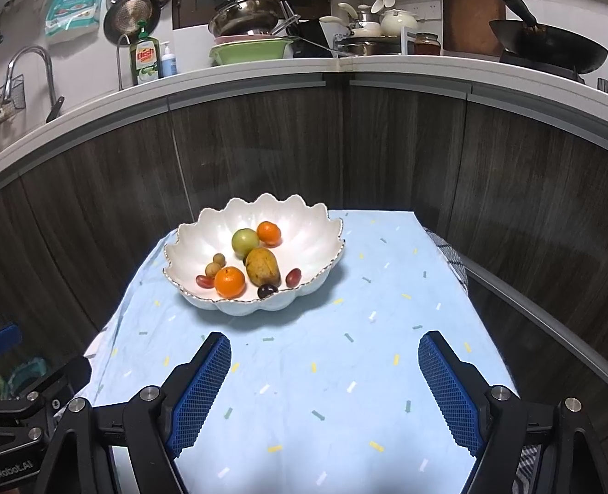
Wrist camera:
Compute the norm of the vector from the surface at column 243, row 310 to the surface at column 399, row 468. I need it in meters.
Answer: As the crow flies, the surface at column 243, row 310 to the surface at column 399, row 468 is 0.247 meters.
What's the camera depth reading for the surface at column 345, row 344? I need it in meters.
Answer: The camera sees the surface at column 345, row 344 at a depth of 0.329 meters.
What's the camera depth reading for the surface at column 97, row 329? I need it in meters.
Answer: The surface at column 97, row 329 appears at a camera distance of 0.632 meters.
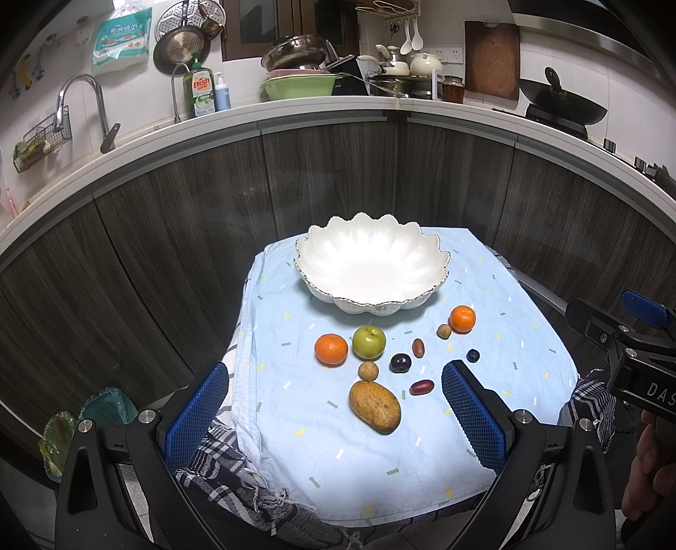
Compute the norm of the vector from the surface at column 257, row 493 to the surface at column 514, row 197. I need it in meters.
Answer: As the crow flies, the surface at column 257, row 493 to the surface at column 514, row 197 is 0.725 meters.
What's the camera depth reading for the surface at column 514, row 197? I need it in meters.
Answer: The camera sees the surface at column 514, row 197 at a depth of 0.496 meters.
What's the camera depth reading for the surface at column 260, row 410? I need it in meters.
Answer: The surface at column 260, row 410 appears at a camera distance of 0.301 meters.
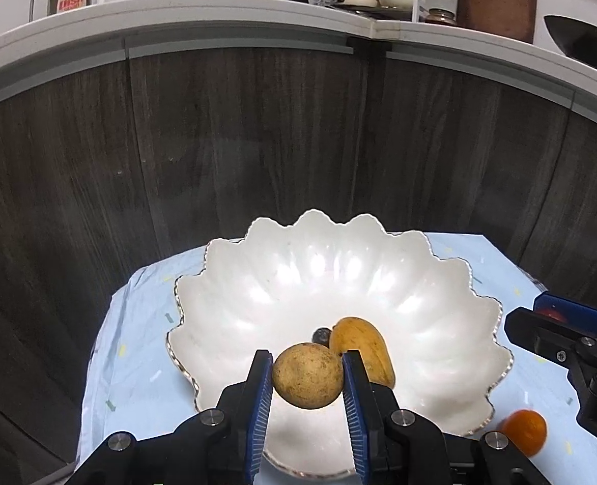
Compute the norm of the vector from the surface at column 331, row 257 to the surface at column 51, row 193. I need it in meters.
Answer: As the crow flies, the surface at column 331, row 257 to the surface at column 51, row 193 is 0.343 meters.
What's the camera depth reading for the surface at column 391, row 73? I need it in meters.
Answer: The camera sees the surface at column 391, row 73 at a depth of 0.509 meters.
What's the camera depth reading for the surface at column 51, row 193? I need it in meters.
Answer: The surface at column 51, row 193 appears at a camera distance of 0.280 meters.
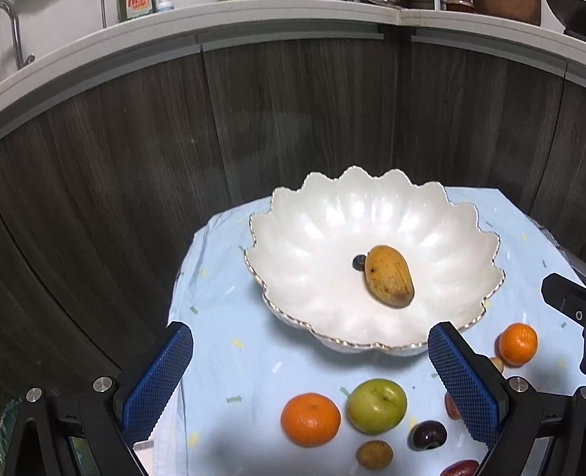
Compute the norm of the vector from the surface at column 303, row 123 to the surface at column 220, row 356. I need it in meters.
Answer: As the crow flies, the surface at column 303, row 123 to the surface at column 220, row 356 is 0.426 meters.
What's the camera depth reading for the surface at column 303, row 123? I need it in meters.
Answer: The camera sees the surface at column 303, row 123 at a depth of 0.512 meters.
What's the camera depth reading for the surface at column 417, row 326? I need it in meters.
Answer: The surface at column 417, row 326 appears at a camera distance of 0.262 meters.
